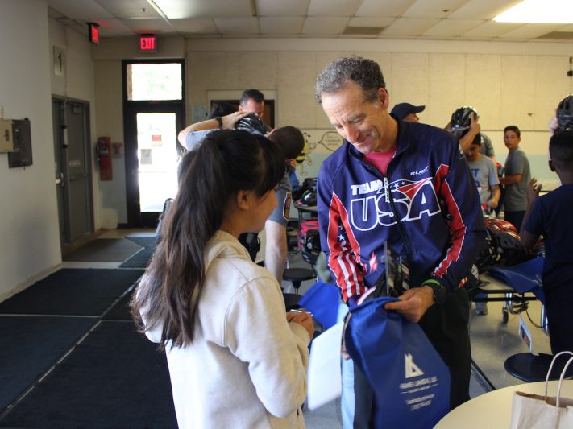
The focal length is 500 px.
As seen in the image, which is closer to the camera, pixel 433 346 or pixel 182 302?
pixel 182 302

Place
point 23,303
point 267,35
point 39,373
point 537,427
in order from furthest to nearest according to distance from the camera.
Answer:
1. point 267,35
2. point 23,303
3. point 39,373
4. point 537,427

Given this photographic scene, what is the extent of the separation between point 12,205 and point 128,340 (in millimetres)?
2152

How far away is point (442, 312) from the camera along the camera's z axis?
1.60 meters

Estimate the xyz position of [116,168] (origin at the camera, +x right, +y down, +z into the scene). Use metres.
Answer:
(-2.93, -0.79, 8.62)

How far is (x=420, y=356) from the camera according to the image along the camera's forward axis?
54.5 inches

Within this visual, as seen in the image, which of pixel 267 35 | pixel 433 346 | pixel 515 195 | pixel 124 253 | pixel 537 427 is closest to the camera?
pixel 537 427

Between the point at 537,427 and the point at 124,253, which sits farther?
the point at 124,253

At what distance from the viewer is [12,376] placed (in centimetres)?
325

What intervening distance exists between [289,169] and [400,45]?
624 centimetres

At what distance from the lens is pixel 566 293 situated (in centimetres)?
249

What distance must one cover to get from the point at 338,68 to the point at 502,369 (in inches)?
104

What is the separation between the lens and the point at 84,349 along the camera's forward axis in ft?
12.1

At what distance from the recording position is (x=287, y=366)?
1.07 metres

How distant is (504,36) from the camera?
27.5ft

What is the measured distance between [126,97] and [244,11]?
110 inches

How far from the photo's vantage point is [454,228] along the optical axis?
5.32 ft

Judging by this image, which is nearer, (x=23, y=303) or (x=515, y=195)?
(x=23, y=303)

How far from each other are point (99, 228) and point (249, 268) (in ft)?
26.9

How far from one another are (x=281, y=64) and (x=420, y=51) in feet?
7.92

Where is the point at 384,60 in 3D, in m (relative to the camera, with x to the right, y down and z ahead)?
(1.69, -2.67, 8.64)

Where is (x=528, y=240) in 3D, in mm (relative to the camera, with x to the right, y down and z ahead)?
(1296, 138, 2666)

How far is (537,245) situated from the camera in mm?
2896
